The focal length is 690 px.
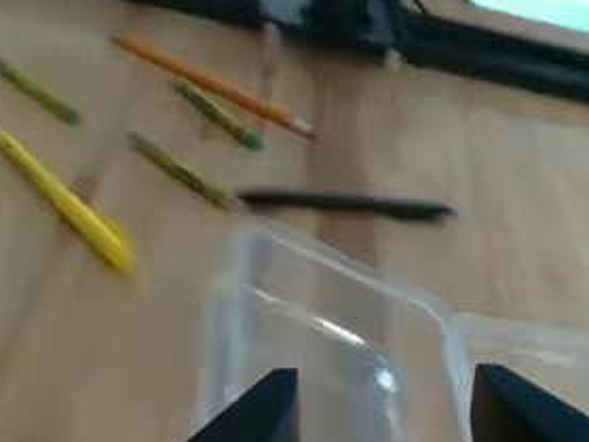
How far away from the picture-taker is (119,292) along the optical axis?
1.166ft

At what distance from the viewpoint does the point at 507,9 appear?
2.481 feet

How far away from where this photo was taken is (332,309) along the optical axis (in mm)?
375

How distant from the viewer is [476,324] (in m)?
0.387

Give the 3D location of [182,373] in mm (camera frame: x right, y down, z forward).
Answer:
(-53, 73, 323)

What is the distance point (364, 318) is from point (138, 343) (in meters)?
0.122

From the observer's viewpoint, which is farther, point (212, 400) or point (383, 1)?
point (383, 1)

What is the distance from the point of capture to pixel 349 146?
19.91 inches

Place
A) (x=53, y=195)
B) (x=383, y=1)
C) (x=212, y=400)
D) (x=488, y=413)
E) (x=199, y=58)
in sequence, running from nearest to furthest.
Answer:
(x=488, y=413), (x=212, y=400), (x=53, y=195), (x=199, y=58), (x=383, y=1)

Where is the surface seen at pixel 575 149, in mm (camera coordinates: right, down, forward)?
(234, -59, 569)

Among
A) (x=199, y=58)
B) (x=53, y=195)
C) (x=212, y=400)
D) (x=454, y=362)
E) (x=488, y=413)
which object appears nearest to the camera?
(x=488, y=413)

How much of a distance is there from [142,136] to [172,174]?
44 mm

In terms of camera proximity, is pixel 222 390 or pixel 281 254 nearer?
pixel 222 390

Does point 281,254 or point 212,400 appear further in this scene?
point 281,254

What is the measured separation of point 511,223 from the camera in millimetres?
470

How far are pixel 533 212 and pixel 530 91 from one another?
18.9cm

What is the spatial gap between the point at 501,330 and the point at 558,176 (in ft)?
0.638

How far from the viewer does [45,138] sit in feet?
1.450

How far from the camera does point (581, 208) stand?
50.4 cm

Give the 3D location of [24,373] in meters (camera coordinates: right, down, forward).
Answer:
(-0.122, 0.069, 0.308)

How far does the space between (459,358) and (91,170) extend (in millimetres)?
246

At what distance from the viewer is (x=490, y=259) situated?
43.7cm

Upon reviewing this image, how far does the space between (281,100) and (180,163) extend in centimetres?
12.9
